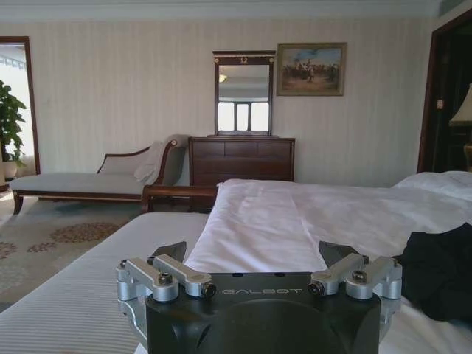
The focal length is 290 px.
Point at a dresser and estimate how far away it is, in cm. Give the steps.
Position in the image: (220, 158)
Edges: (189, 161), (293, 161)
Size in pixels = 293 - 189 = 104 px
Actual size ~ 112.5 cm
Depth = focal length * actual size / size in pixels = 290 * 112.5 / 104 = 313.7 cm
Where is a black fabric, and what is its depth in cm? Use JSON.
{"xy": [435, 261], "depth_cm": 53.5}
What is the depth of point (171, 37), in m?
3.461
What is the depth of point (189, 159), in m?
3.191
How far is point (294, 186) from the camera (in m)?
1.505
